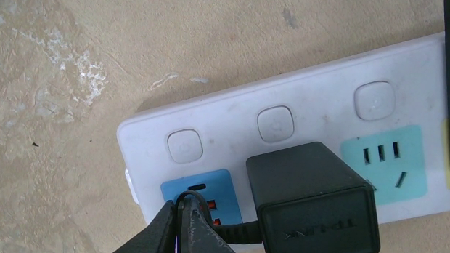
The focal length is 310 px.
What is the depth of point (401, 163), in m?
0.14
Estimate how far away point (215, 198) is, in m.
0.15
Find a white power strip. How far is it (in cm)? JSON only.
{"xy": [195, 137], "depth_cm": 13.9}
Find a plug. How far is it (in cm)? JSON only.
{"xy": [313, 195], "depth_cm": 9.6}
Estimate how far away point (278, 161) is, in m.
0.13
